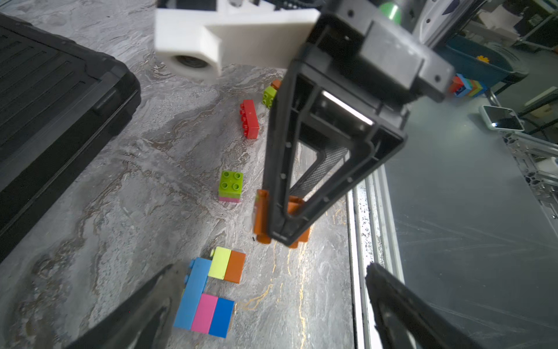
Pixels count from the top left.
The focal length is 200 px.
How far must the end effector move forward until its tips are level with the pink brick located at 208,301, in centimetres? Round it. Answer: Looks like 7 centimetres.
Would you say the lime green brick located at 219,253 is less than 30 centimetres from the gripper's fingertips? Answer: Yes
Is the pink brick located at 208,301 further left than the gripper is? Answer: Yes
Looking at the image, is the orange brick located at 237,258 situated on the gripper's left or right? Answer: That's left.
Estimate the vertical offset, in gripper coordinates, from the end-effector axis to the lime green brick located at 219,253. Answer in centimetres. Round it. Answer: Shift 11 centimetres down.
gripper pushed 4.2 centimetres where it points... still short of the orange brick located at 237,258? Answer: Yes
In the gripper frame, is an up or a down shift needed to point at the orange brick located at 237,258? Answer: You'd move down.
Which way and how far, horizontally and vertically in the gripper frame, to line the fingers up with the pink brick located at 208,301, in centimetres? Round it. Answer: Shift 7 centimetres left and 13 centimetres down.
